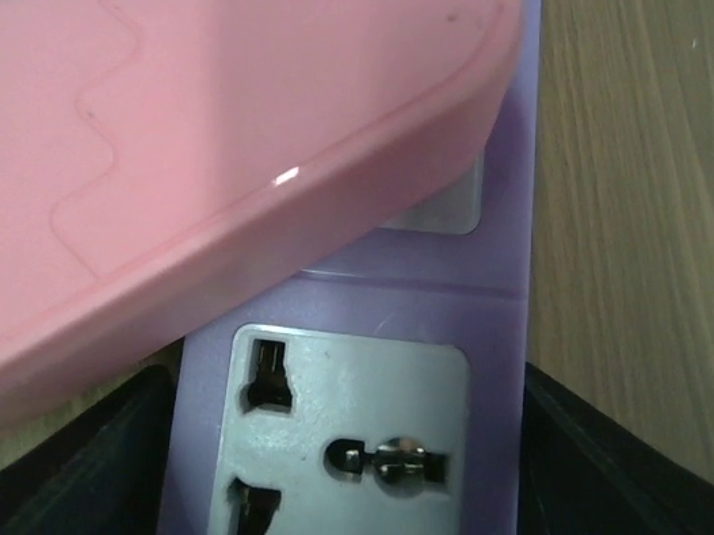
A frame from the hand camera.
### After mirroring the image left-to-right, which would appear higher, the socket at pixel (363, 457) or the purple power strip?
the purple power strip

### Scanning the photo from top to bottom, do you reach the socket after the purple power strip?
yes

